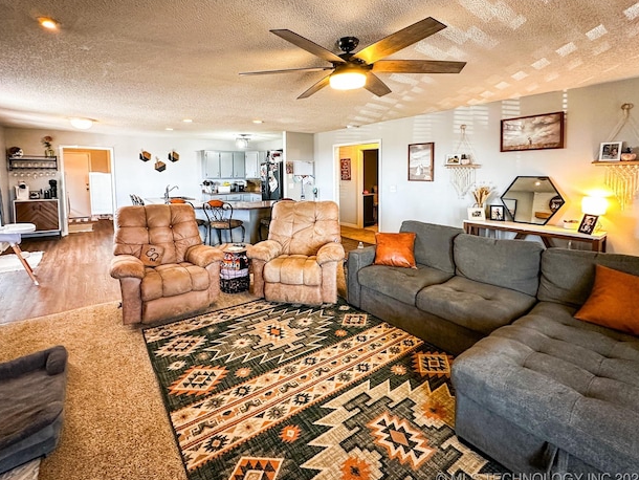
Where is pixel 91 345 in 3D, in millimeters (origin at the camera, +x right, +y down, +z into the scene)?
(-1851, 855, 2814)

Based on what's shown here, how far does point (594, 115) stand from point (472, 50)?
87.4 inches

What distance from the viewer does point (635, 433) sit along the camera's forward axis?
126 cm

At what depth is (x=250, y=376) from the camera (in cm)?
239

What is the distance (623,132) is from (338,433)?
14.4 feet

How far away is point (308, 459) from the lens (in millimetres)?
1702

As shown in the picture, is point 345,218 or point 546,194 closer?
point 546,194

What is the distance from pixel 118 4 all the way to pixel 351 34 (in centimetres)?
149

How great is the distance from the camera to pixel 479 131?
16.9ft

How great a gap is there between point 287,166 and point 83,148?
4858mm

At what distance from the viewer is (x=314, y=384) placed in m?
2.30

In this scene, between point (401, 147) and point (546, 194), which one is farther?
point (401, 147)

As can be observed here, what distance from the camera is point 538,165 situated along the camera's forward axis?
4.59 m

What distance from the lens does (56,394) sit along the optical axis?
6.39ft

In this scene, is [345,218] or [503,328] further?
[345,218]

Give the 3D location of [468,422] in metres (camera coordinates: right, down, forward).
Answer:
(0.74, 0.91, 1.74)

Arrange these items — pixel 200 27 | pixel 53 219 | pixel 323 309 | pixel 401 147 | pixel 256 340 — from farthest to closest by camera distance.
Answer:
pixel 53 219, pixel 401 147, pixel 323 309, pixel 256 340, pixel 200 27

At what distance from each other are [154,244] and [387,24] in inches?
115

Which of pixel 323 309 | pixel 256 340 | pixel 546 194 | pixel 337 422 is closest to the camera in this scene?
pixel 337 422

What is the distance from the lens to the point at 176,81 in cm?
370

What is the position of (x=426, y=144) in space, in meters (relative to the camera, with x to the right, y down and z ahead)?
(1.79, -1.60, 5.88)

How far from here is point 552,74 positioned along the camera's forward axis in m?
3.56

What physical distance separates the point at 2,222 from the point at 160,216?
527 centimetres
